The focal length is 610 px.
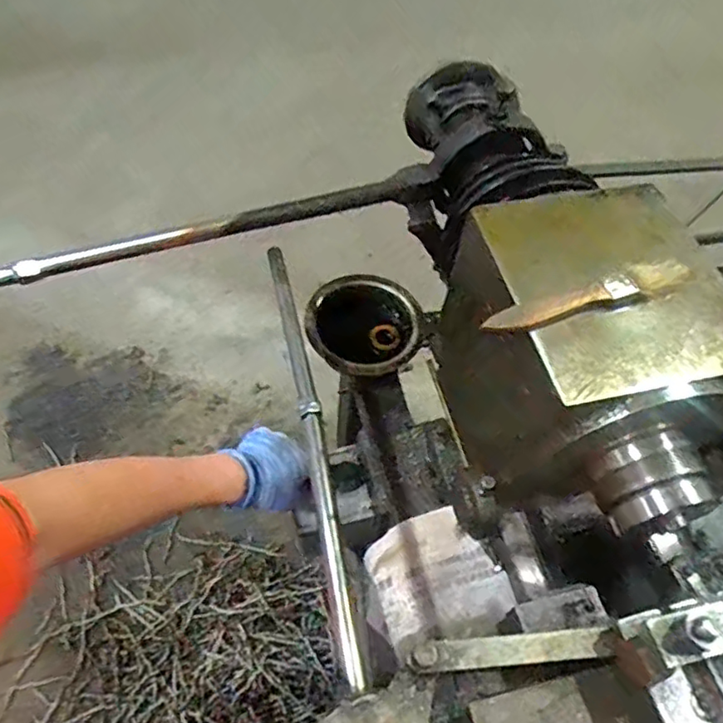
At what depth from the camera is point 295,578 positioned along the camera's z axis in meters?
1.25

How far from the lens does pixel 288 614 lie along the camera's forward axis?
1.18 metres

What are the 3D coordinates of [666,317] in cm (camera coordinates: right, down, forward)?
(20.1, -2.9, 40.4)

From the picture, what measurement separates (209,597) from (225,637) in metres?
0.12

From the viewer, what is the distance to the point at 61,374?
147.6 cm

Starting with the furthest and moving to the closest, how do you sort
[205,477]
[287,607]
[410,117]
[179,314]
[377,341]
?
[179,314], [287,607], [377,341], [410,117], [205,477]

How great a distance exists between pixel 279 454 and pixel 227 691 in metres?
0.71

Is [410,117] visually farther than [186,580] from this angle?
No

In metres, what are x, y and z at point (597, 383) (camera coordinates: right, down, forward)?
(0.146, 0.014, 0.378)

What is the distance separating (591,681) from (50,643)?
1.12 meters

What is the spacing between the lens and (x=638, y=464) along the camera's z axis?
1.314ft

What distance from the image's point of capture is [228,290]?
1.64 meters

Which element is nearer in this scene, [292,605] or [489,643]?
[489,643]

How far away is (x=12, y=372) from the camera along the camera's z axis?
56.96 inches

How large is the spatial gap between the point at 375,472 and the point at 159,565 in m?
0.78

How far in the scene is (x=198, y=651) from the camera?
115.0 centimetres

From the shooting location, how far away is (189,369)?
1.57 m

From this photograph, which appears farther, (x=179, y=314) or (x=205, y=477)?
(x=179, y=314)

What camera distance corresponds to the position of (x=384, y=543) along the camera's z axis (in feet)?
2.11

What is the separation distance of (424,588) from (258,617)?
698 millimetres

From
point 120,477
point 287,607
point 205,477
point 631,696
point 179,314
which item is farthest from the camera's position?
point 179,314

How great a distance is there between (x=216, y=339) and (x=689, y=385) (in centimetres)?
134.2

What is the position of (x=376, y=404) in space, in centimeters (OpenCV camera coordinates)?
(1.7, 4.9, 69.7)
